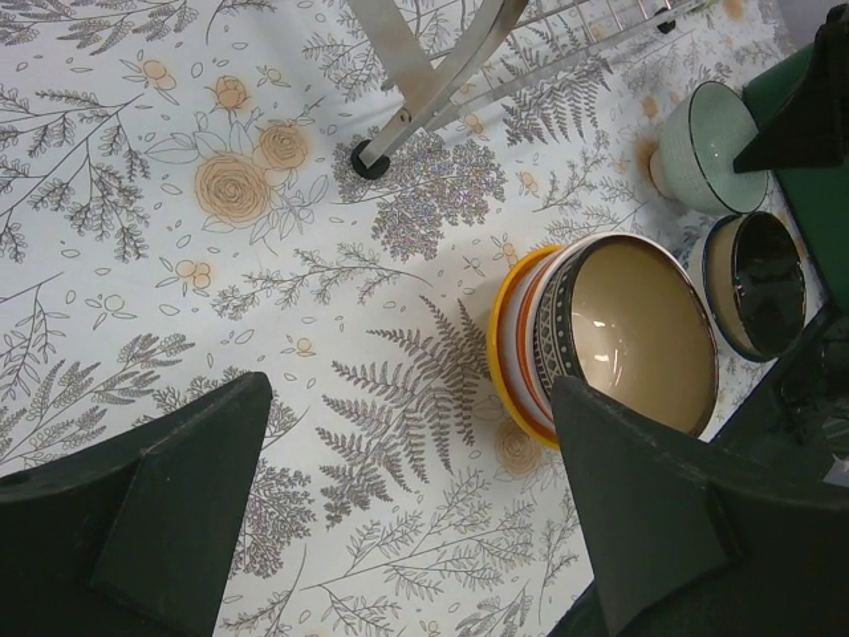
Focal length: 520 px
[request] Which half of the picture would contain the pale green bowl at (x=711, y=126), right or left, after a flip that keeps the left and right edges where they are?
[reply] Right.
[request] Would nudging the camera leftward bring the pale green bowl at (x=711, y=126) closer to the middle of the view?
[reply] No.
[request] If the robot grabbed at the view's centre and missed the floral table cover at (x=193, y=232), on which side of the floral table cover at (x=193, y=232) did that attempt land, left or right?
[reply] Right.
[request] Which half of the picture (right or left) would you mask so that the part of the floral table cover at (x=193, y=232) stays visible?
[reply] Right.
